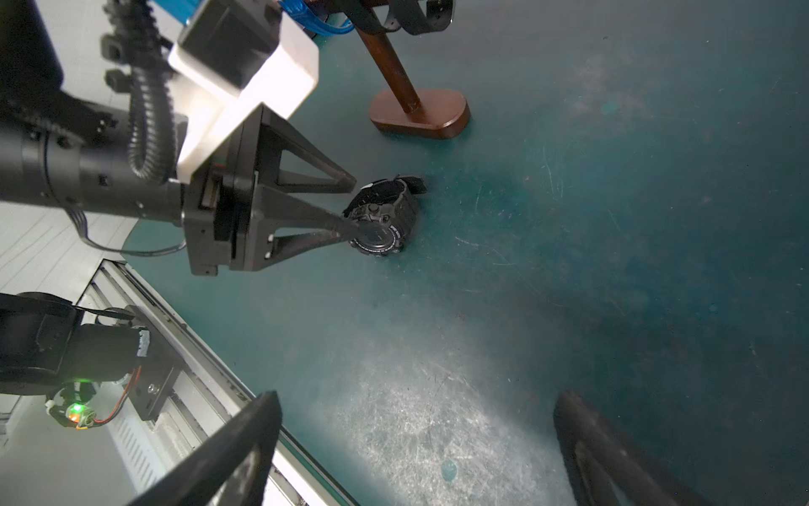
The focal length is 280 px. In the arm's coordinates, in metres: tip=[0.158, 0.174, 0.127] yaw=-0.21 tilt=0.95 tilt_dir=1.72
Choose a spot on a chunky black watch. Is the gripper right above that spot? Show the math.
Chunky black watch: pixel (384, 215)
Spot straight below the gripper: (490, 393)
Gap right in the image ≈ -0.072 m
Gap up in the image ≈ 0.127 m
Image right, in the arm's axes = (cos(yaw), sin(yaw)) = (cos(-0.21), sin(-0.21)) = (0.978, -0.208)
Image up, in the arm's axes = (-sin(yaw), cos(yaw)) = (0.208, 0.978)
Move = gap right * image right + gap up * image up = -0.072 * (0.978, -0.208) + 0.127 * (0.208, 0.978) = (-0.044, 0.139) m
Target = tip + move = (0.158, 0.174) + (-0.044, 0.139) = (0.114, 0.313) m
Distance to move = sqrt((-0.044)^2 + 0.139^2) = 0.146 m
Lined up (within 0.02 m)? 0.146 >= 0.02, so no
